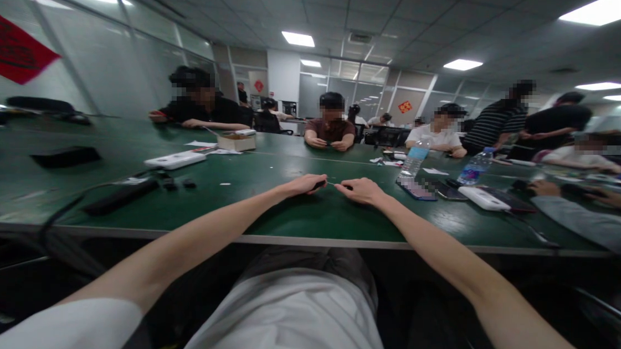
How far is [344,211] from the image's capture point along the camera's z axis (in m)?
0.39

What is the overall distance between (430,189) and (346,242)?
0.42m

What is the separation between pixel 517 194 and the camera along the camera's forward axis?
51.9 centimetres

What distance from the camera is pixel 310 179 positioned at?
1.358ft

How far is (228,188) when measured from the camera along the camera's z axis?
0.49 meters

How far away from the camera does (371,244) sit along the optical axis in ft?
0.93

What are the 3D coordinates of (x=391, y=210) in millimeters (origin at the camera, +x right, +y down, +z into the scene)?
(167, 98, 329)

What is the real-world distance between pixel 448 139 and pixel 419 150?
1295 mm

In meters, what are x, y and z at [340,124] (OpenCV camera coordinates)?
(0.246, -0.525, 1.391)

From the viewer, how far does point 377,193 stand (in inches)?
14.97

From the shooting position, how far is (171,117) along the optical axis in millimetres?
1278

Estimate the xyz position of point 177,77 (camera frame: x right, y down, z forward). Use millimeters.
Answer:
(-806, -787, 1263)

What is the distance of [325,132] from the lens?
143.4 cm

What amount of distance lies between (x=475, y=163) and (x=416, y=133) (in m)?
0.99

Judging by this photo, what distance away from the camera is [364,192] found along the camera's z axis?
1.256 feet

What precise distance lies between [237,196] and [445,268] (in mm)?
460

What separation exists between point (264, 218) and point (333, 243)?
0.16 m
